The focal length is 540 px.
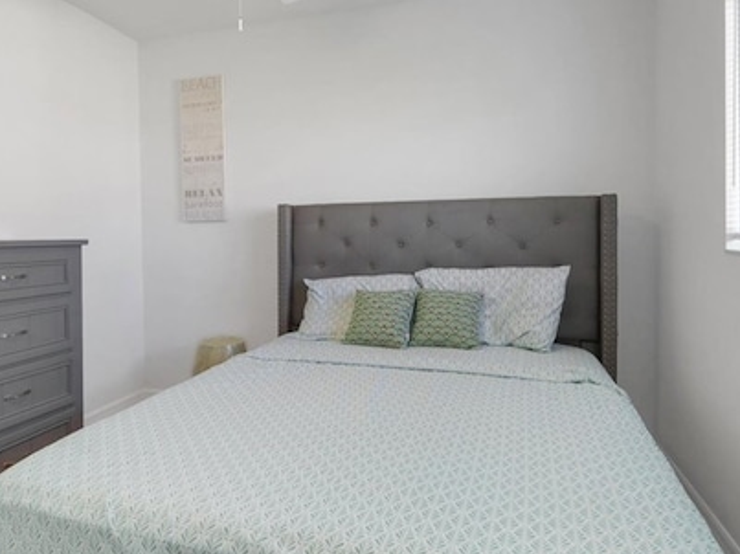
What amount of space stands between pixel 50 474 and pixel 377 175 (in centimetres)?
238

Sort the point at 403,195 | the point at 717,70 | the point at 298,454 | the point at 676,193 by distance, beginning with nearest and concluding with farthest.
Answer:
the point at 298,454 → the point at 717,70 → the point at 676,193 → the point at 403,195

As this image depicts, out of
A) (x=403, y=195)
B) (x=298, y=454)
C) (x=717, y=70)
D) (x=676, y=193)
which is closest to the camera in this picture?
(x=298, y=454)

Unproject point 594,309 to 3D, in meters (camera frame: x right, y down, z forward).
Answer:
(1.07, 0.15, 2.76)

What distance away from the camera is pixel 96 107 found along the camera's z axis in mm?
3138

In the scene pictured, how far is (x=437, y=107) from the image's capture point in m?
3.05

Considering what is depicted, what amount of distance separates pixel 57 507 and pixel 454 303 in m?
1.82

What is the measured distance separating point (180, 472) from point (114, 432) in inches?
13.9

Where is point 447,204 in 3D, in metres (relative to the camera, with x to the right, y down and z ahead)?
(0.40, -0.39, 2.92)

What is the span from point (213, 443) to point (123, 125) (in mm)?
2761

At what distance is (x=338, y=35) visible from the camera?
3.15m

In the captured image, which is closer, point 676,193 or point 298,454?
point 298,454

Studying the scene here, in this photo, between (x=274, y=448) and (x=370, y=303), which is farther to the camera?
(x=370, y=303)

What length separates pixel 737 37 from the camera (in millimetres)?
1980

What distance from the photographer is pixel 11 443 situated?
212 cm

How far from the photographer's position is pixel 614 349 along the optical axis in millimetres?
2693

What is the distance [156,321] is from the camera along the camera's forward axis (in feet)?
11.7

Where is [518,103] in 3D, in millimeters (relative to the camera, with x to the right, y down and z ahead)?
(780, -932, 2956)

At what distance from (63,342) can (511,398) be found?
6.47 ft

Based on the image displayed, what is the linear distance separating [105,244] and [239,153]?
1035 millimetres

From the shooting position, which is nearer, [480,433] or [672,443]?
[480,433]

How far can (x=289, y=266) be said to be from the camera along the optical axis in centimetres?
310

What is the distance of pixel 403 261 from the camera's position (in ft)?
9.79
